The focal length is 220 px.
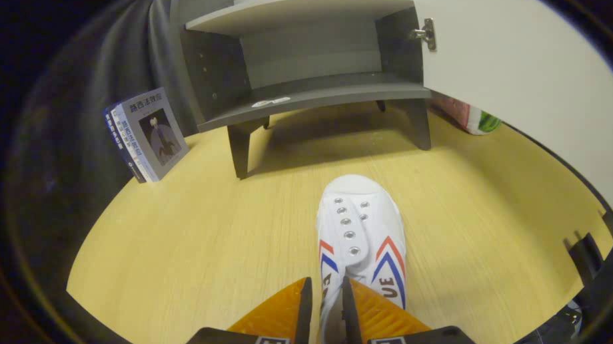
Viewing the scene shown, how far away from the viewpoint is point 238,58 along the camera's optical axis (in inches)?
17.21

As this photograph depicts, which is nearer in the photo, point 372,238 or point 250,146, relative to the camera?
point 372,238

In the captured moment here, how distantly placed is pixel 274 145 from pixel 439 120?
397mm

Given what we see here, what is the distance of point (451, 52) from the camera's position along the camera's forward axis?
184 mm

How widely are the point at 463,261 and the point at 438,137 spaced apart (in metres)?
0.311

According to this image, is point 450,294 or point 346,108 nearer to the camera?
point 450,294

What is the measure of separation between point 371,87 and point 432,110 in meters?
0.326

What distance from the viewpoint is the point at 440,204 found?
232 mm

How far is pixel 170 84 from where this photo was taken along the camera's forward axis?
0.711 m

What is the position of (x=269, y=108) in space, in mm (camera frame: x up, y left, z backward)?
(98, 51, -282)

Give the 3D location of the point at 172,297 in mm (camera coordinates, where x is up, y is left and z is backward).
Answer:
(-167, 176, -188)

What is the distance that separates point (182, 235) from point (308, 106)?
0.923ft

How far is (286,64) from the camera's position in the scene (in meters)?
0.504

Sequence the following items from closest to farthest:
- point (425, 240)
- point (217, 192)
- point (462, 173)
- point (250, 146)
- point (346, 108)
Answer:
point (425, 240) → point (462, 173) → point (217, 192) → point (250, 146) → point (346, 108)

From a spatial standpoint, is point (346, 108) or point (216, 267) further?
point (346, 108)

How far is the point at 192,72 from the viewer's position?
9.91 inches

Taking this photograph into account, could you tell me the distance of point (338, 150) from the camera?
1.296ft

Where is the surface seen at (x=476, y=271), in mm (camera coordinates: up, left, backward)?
(-108, -164, -143)

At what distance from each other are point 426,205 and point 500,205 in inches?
4.47

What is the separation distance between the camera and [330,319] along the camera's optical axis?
0.374 feet

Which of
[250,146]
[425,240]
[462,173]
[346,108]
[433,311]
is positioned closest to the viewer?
[433,311]

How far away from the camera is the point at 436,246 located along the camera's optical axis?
7.25 inches

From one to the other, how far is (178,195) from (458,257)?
46.4cm
